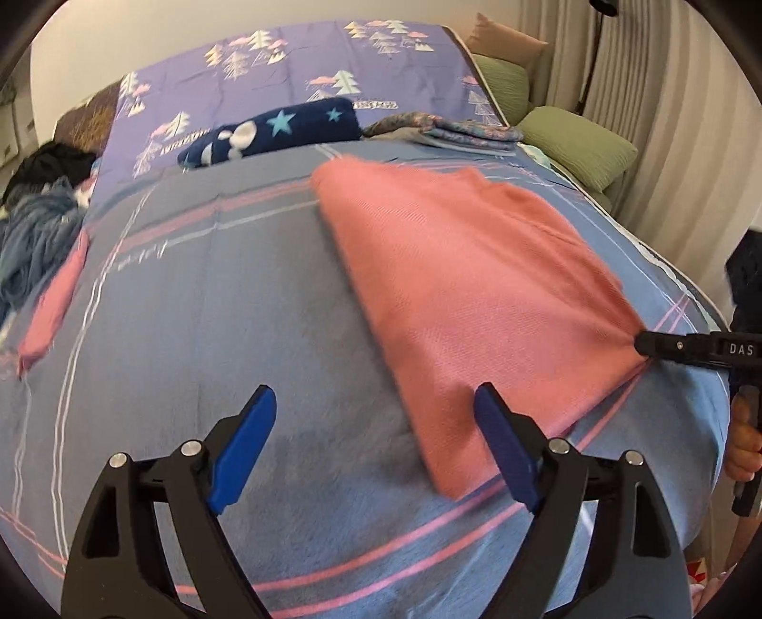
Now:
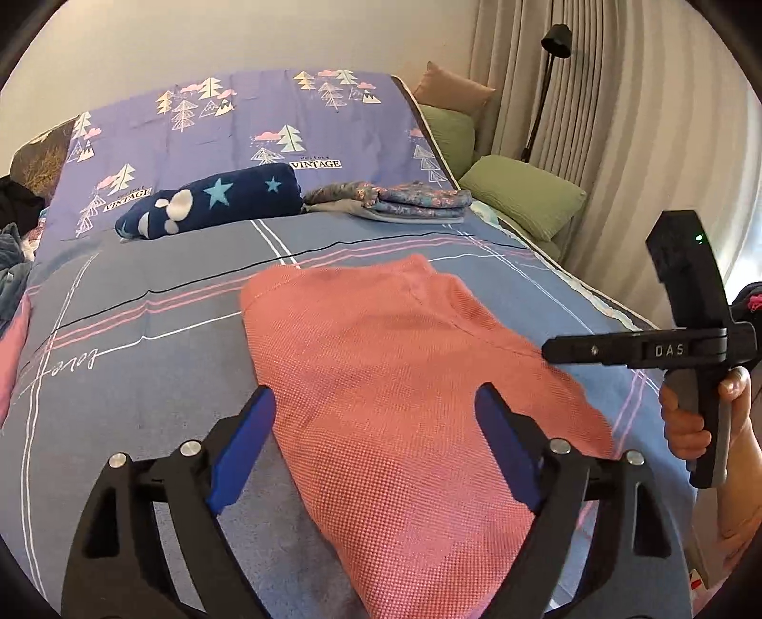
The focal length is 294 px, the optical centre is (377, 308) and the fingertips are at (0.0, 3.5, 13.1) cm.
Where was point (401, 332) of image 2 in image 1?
[459, 217]
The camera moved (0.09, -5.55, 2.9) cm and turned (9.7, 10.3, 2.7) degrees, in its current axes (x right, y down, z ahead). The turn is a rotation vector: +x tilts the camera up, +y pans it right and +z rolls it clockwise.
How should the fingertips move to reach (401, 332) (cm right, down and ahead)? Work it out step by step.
In image 1: (459, 217)
Lens distortion: too large to triangulate
Depth ~ 21.0 cm
Right of the camera = (x - centre x) * depth / focal length = (401 - 377) * 21.0 / 294 = 1.7 cm
Down from the camera = (y - centre y) * depth / focal length = (332 - 308) * 21.0 / 294 = 1.7 cm
Offset = (right, down, depth) - fingertips = (1.7, 1.7, 21.0) - (0.0, 3.5, 13.1) = (1.7, -1.8, 7.9) cm
Between the fingers? no
